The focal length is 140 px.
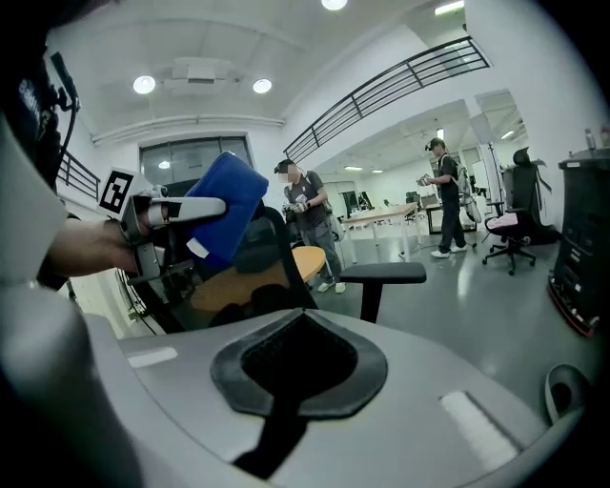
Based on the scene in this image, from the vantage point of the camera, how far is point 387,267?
373 mm

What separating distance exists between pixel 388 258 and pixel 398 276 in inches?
85.93

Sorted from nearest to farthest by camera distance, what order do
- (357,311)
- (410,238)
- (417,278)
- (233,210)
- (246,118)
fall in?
(233,210), (417,278), (357,311), (410,238), (246,118)

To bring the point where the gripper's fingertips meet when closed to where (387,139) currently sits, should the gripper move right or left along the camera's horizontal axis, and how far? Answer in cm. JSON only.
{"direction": "right", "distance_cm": 212.3}

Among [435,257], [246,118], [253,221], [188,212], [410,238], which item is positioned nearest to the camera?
[188,212]

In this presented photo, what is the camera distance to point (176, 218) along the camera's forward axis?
0.472ft

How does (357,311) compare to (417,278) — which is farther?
(357,311)

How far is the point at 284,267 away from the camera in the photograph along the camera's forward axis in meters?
0.485

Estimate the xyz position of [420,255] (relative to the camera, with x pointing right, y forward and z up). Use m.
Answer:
(1.755, 1.831, -0.274)

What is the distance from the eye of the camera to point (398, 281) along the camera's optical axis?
307mm

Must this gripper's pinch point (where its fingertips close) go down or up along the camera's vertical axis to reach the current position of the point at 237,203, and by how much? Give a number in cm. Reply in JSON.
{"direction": "up", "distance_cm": 10.2}

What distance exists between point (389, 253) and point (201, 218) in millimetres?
2745

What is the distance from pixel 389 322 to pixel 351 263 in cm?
144.9

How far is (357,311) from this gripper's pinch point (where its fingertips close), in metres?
1.488

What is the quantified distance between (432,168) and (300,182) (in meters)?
7.141

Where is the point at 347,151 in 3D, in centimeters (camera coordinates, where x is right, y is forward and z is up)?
(111.9, 338.4, 229.1)

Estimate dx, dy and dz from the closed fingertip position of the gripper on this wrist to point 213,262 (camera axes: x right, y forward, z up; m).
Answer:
(-0.126, 0.080, 0.017)

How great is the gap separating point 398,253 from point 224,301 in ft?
8.573

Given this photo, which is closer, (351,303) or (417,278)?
(417,278)

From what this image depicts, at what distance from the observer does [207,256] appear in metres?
0.177

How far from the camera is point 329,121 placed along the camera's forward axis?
133.12 inches

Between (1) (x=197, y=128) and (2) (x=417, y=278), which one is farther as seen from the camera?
(1) (x=197, y=128)

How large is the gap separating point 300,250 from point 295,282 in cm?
72.1

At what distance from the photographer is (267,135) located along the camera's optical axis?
4645 mm

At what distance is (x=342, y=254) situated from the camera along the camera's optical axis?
9.869 ft

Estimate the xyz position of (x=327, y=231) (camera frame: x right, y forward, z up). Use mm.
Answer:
(255, 1622, 78)

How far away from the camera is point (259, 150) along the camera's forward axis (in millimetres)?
4498
